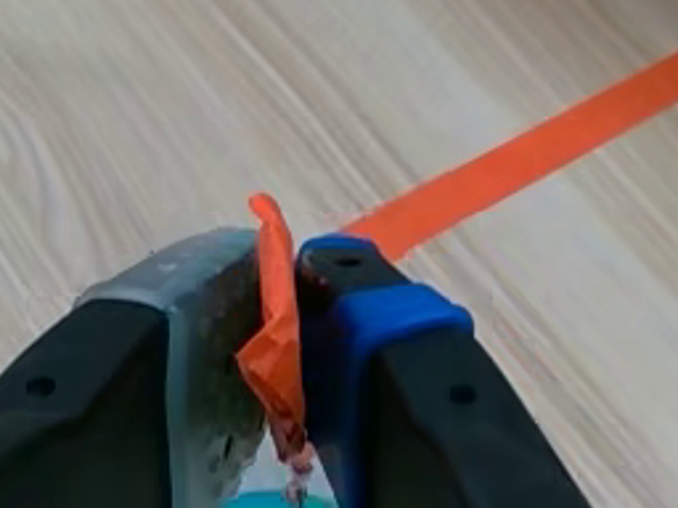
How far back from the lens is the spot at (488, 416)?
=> 8.6 cm
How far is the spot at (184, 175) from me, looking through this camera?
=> 36.7 cm
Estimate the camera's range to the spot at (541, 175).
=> 38.1 cm
